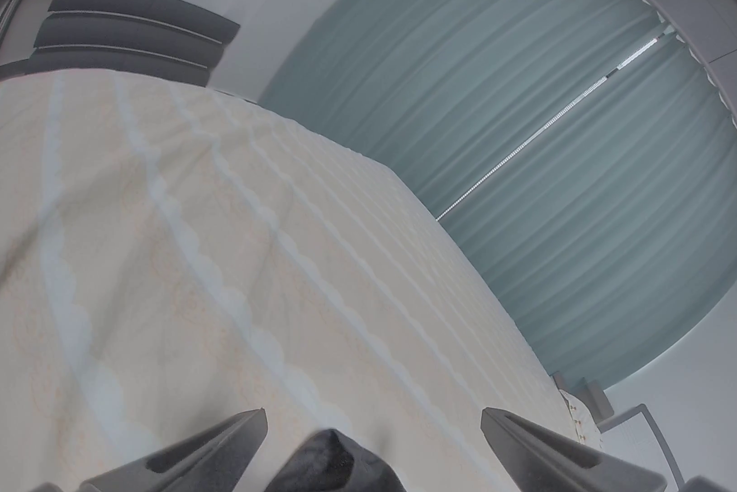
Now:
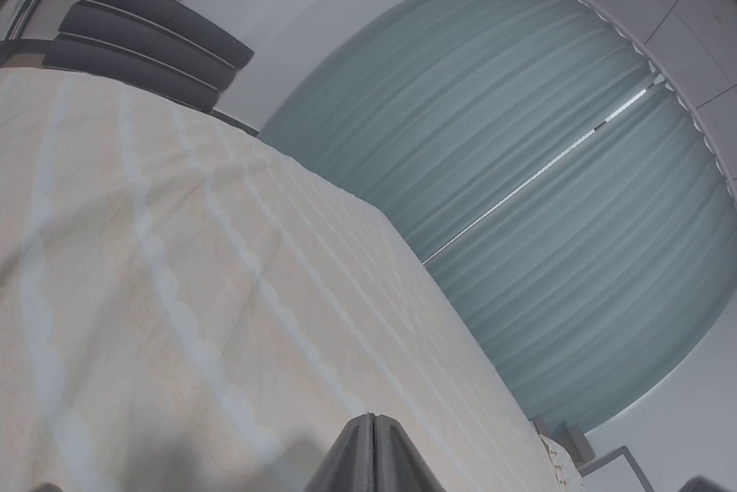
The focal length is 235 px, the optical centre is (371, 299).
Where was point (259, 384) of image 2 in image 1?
[286, 326]
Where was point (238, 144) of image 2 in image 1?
[238, 111]
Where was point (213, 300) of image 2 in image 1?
[235, 251]
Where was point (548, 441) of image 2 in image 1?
[567, 396]
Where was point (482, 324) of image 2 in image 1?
[501, 278]
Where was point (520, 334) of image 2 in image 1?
[538, 287]
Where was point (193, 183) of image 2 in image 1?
[201, 149]
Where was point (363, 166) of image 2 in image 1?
[368, 124]
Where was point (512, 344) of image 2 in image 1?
[531, 298]
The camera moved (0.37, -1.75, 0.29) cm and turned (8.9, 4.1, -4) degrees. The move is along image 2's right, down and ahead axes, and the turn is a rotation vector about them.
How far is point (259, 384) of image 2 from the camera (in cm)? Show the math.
Same point in image 1: (286, 326)
Lens distortion: too large to triangulate
Depth by eye ≈ 12.9 cm
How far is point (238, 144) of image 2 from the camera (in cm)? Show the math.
Same point in image 1: (238, 111)
Lens distortion: too large to triangulate
Depth by eye ≈ 29.9 cm
